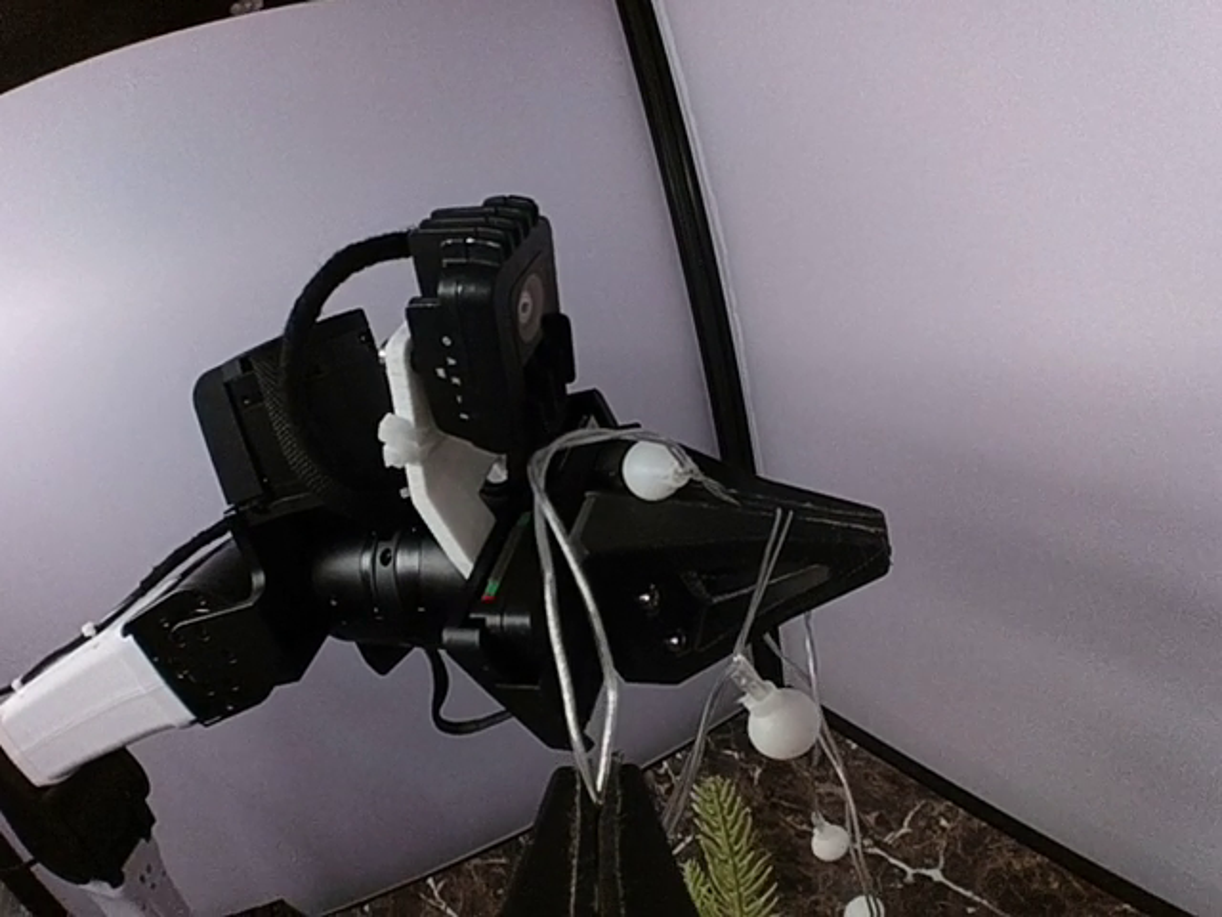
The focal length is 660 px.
- Is the breadth of the white ball located at (x=652, y=469) smaller than 1 inch?
- yes
